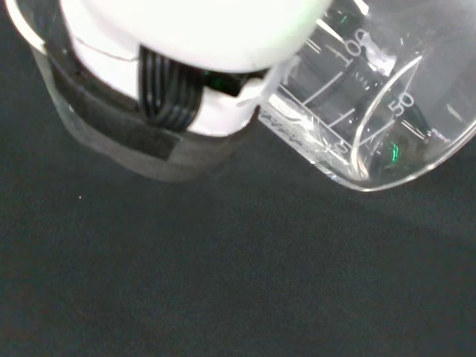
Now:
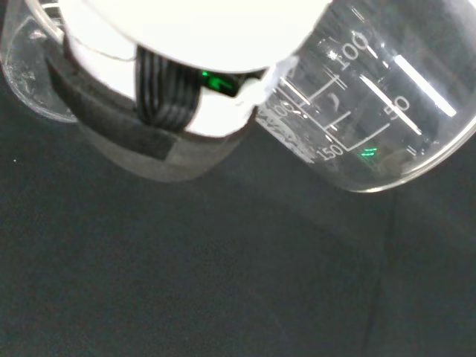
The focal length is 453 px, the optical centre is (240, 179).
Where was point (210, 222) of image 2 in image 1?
[294, 237]
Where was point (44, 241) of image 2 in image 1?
[122, 272]
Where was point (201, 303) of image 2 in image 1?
[298, 328]
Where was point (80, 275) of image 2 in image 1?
[161, 304]
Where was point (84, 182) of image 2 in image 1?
[155, 211]
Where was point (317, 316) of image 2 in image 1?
[453, 338]
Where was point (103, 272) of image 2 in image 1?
[184, 300]
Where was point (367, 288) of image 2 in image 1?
out of view
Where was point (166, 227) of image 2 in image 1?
[245, 247]
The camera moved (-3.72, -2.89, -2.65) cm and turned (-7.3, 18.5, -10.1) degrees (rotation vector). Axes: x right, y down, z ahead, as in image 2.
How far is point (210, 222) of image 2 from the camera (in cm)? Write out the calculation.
Match in image 1: (294, 237)
Lens distortion: small
With the camera's turn undone = (294, 237) rotated by (7.3, -18.5, 10.1) degrees = (141, 175)
Disparity in x = 141 - 210 = -69 px
Pixels from centre = 141 - 240 = -99 px
Depth = (focal length * move right - pixels from centre * move ahead) / disparity = (453 * (-3.72) - (-99) * (-2.65)) / (-69) = (-1685.16 - 262.35) / (-69) = -1947.51 / (-69) = 28.2 cm
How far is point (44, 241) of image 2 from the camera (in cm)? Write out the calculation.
Match in image 1: (122, 272)
Lens distortion: small
With the camera's turn undone = (122, 272) rotated by (7.3, -18.5, 10.1) degrees = (-63, 184)
Disparity in x = -63 - 44 = -107 px
Pixels from centre = -63 - 240 = -303 px
Depth = (focal length * move right - pixels from centre * move ahead) / disparity = (453 * (-3.72) - (-303) * (-2.65)) / (-107) = (-1685.16 - 802.95) / (-107) = -2488.11 / (-107) = 23.3 cm
